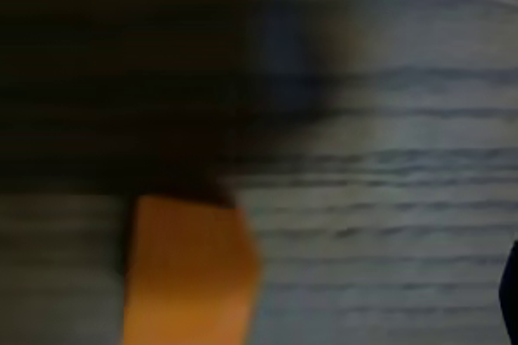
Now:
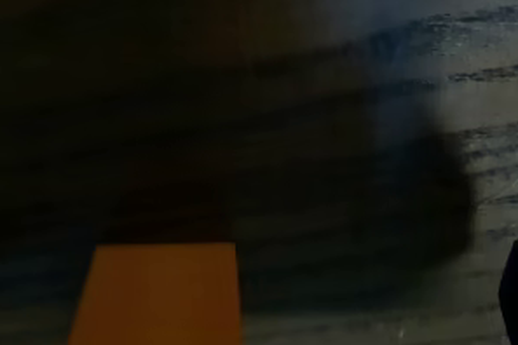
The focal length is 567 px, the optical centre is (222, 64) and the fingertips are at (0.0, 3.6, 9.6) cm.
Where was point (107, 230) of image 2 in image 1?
[150, 182]
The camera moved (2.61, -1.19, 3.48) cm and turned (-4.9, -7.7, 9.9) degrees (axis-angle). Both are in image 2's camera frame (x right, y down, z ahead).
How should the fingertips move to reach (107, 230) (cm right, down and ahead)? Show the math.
Same point in image 1: (150, 182)
Lens distortion: small
Corrected for the turn = (150, 182) rotated by (4.9, 7.7, -9.9) degrees = (243, 136)
Shift in x = 243 − 107 = 136 px
Pixels from centre = 243 − 222 = 21 px
Depth = (focal length × move right − pixels from centre × move ahead) / shift = (567 × 2.61 − 21 × 3.48) / 136 = (1479.87 − 73.08) / 136 = 1406.79 / 136 = 10.3 cm
Right of the camera = (x − centre x) × depth / focal length = (107 − 222) × 10.3 / 567 = -2.1 cm
Down from the camera = (y − centre y) × depth / focal length = (230 − 64) × 10.3 / 567 = 3.0 cm
From the fingertips = (right, down, depth) − fingertips = (-2.1, 3.0, 10.3) − (0.0, 3.6, 9.6) = (-2.1, -0.6, 0.7) cm
Is that point where the fingertips would close? maybe
